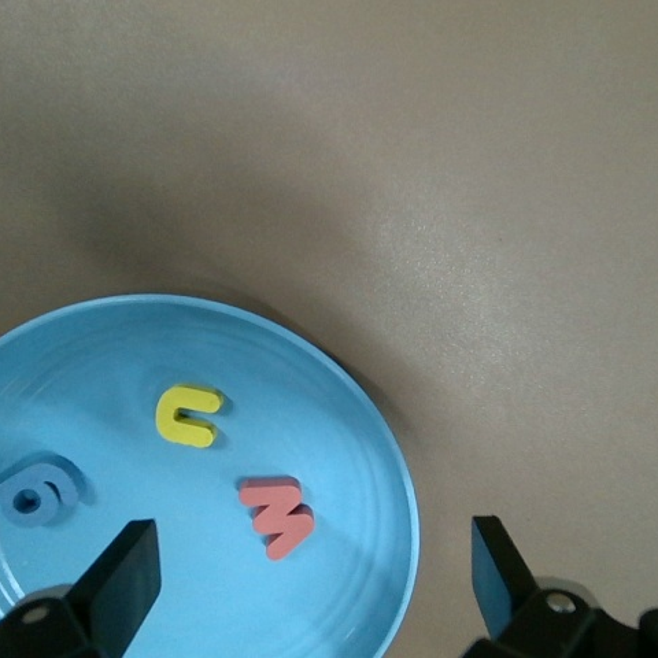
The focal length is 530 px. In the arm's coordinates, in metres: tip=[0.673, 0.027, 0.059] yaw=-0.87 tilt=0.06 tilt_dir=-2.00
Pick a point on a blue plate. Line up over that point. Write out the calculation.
Blue plate: at (69, 387)
Going straight down, the gripper lands at: (320, 453)
Gap right in the image ~ -0.098 m
Gap up in the image ~ 0.031 m
Image right, in the arm's axes = (cos(yaw), sin(yaw)) = (cos(-0.87), sin(-0.87)) = (0.645, -0.764)
Image up, in the arm's axes = (-sin(yaw), cos(yaw)) = (0.764, 0.645)
Move = gap right * image right + gap up * image up = -0.098 * (0.645, -0.764) + 0.031 * (0.764, 0.645) = (-0.040, 0.095) m
Target = tip + move = (0.673, 0.027) + (-0.040, 0.095) = (0.633, 0.122) m
Length of the move = sqrt((-0.040)**2 + 0.095**2) = 0.103 m
Lined up already (within 0.02 m)? 0.103 >= 0.02, so no
